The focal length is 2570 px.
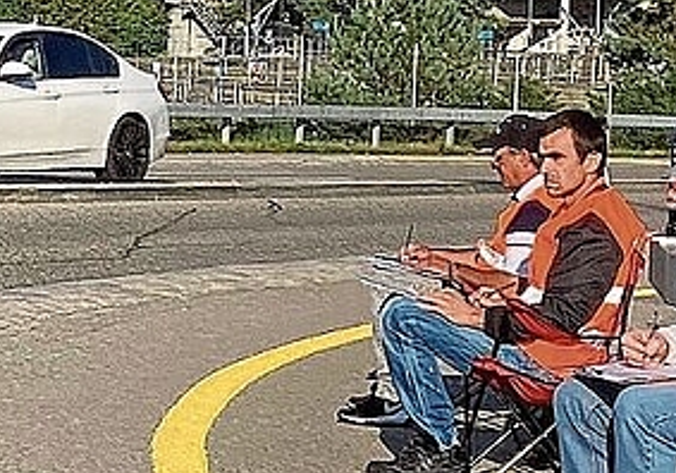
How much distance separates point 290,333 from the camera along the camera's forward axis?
1311 centimetres

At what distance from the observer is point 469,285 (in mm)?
9544

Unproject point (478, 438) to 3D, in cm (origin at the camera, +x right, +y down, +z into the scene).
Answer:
(52, 75, 964)

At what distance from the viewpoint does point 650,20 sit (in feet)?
250

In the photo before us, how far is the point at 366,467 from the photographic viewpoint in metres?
9.25

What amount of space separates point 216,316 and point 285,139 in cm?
2756

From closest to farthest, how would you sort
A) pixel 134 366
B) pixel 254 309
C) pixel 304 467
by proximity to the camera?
pixel 304 467
pixel 134 366
pixel 254 309

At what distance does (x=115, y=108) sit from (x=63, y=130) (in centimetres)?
84

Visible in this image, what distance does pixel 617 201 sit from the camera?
8736 millimetres

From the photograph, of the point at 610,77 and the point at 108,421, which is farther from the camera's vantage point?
the point at 610,77

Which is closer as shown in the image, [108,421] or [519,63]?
[108,421]

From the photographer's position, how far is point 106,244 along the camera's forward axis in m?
17.8

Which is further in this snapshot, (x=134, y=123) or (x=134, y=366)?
(x=134, y=123)

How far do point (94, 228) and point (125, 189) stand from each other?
283 centimetres

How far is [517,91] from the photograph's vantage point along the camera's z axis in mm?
46927

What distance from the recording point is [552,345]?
847cm

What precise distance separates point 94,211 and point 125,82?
3821mm

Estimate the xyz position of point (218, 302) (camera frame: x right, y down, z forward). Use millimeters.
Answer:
(-671, 370, 14444)

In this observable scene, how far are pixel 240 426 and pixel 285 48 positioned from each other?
40.5 m

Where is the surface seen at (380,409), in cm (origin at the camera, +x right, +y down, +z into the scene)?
(17, 69, 1027)

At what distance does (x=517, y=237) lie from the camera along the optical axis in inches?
380

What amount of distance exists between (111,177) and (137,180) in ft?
1.37

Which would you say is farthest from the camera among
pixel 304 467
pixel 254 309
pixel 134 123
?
pixel 134 123
